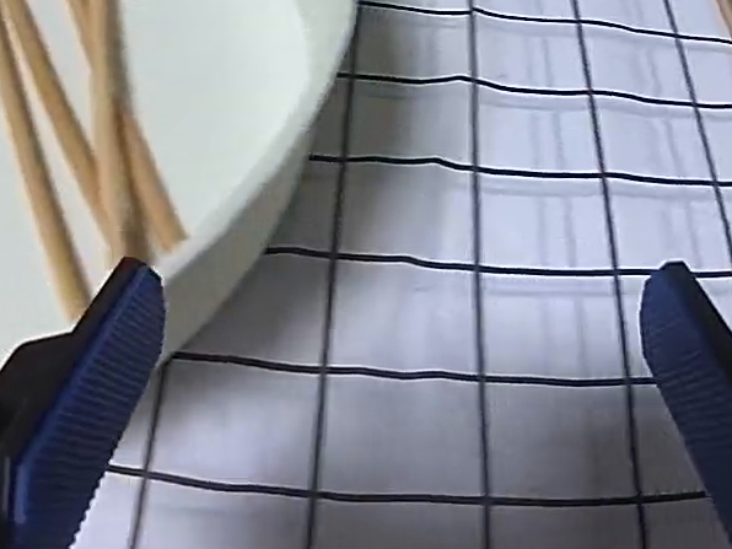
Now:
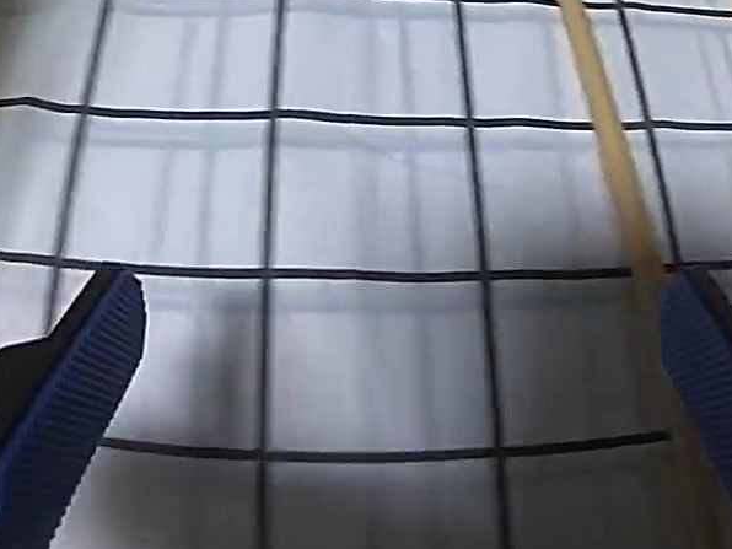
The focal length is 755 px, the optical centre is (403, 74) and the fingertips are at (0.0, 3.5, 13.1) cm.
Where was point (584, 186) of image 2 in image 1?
out of view
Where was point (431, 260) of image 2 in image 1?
[705, 267]
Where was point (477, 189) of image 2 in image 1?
[726, 226]
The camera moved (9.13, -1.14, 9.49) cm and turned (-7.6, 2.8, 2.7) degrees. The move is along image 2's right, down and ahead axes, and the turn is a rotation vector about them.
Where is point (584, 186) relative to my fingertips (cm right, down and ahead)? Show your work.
Same point in image 1: out of view, so can't triangulate
Depth ~ 17.6 cm
Right of the camera = (x - centre x) * depth / focal length = (584 - 403) * 17.6 / 755 = 4.2 cm
Down from the camera = (y - centre y) * depth / focal length = (186 - 74) * 17.6 / 755 = 2.6 cm
From the fingertips = (right, down, depth) - fingertips = (4.2, 2.6, 17.6) - (0.0, 3.5, 13.1) = (4.2, -0.9, 4.5) cm
Would the fingertips close on that exact spot? no
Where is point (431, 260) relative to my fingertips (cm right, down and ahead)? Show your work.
Same point in image 1: (705, 267)
Lens distortion: too large to triangulate
Depth ~ 16.2 cm
Right of the camera = (x - centre x) * depth / focal length = (431 - 403) * 16.2 / 755 = 0.6 cm
Down from the camera = (y - centre y) * depth / focal length = (260 - 74) * 16.2 / 755 = 4.0 cm
From the fingertips = (right, down, depth) - fingertips = (0.6, 4.0, 16.2) - (0.0, 3.5, 13.1) = (0.6, 0.5, 3.1) cm
Would the fingertips close on that exact spot? no
